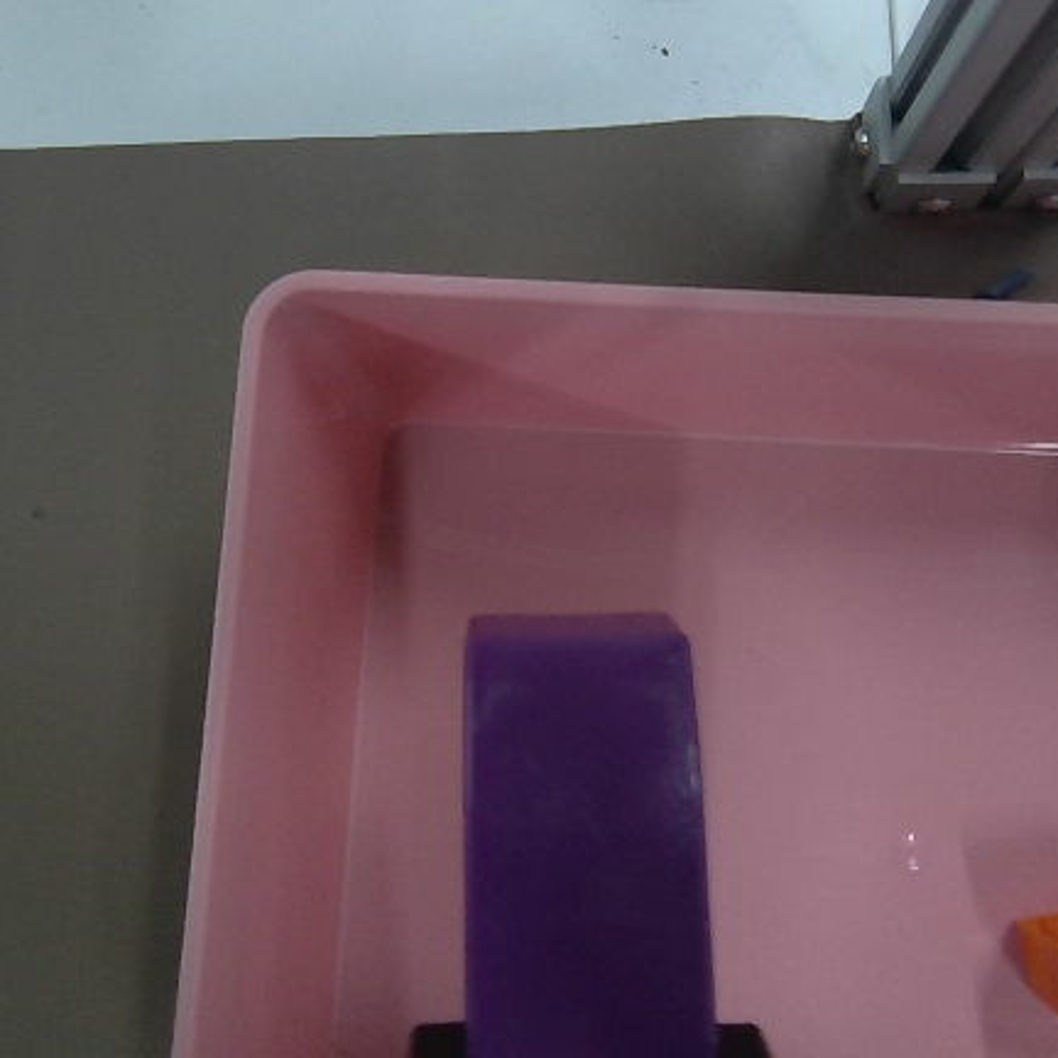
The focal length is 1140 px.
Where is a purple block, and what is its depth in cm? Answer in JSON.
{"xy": [591, 966], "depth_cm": 13.3}
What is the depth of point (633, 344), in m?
0.256
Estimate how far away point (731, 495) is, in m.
0.324
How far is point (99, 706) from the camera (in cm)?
32.9
